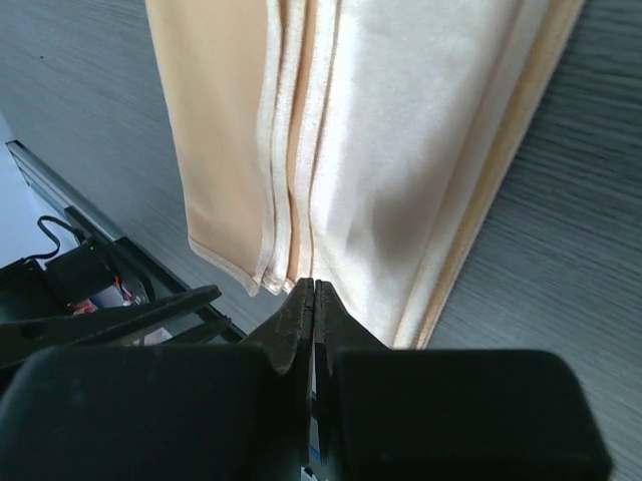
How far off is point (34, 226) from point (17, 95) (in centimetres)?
36.6

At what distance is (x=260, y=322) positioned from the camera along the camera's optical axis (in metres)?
0.287

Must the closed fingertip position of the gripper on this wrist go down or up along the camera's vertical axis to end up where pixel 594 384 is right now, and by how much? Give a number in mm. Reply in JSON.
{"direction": "down", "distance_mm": 29}

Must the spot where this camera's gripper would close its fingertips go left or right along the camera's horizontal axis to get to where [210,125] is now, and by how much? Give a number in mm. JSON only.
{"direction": "left", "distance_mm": 52}

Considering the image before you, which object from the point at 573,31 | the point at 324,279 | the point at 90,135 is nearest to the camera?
the point at 573,31

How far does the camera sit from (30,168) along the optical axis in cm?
58.9

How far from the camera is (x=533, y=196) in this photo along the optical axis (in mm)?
110

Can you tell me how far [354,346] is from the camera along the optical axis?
8.2 centimetres

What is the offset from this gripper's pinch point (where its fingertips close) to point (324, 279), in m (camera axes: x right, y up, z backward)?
(0.004, -0.001, -0.042)

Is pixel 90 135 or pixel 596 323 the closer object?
pixel 596 323

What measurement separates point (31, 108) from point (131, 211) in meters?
0.186

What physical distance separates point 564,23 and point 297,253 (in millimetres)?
140

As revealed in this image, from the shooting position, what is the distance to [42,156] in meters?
0.499

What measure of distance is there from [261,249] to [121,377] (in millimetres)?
181

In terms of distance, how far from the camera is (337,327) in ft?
0.310

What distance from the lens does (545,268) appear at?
11.8 centimetres

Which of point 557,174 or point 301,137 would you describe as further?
point 301,137

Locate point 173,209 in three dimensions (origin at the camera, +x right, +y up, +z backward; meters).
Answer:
(-0.112, 0.023, -0.293)

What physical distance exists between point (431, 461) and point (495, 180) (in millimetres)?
100

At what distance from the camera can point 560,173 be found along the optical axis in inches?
4.01

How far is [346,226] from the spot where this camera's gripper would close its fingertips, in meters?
0.028

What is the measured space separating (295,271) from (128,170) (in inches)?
7.62

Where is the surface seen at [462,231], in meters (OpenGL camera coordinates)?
(0.047, 0.003, -0.130)

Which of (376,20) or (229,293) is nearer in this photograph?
(376,20)

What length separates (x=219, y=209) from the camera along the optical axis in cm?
22.6

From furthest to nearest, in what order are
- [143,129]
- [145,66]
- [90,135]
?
1. [90,135]
2. [143,129]
3. [145,66]

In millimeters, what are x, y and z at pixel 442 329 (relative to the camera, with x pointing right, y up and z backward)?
(50, -37, -162)
